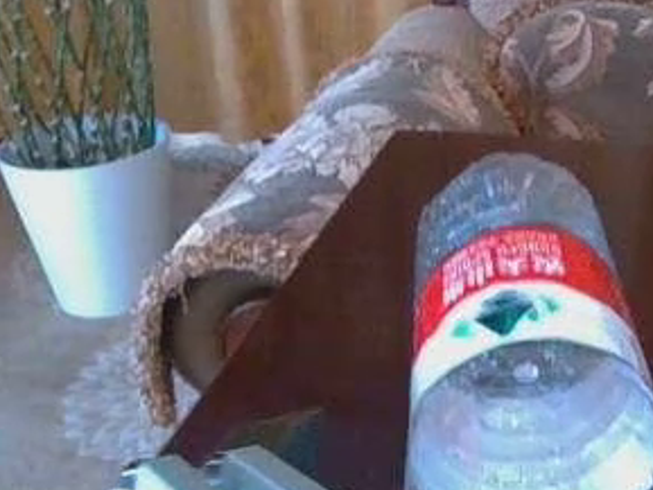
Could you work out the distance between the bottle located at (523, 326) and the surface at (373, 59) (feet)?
The vector from the bottle located at (523, 326) to the surface at (373, 59) has a length of 3.8 feet.
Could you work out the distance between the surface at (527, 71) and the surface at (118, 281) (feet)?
The vector from the surface at (527, 71) to the surface at (118, 281) has a length of 3.2 feet.
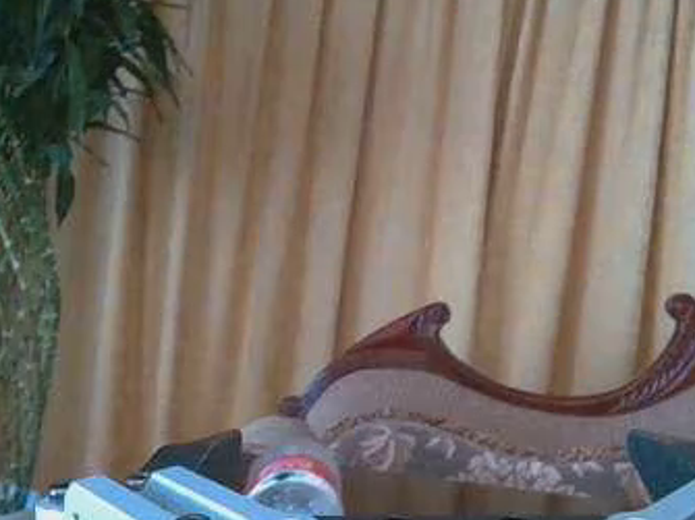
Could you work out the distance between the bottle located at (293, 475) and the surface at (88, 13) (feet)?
The vector from the bottle located at (293, 475) to the surface at (88, 13) has a length of 5.2 feet.
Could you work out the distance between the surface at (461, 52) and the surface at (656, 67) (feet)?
The vector from the surface at (461, 52) to the surface at (656, 67) has a length of 1.8 feet.
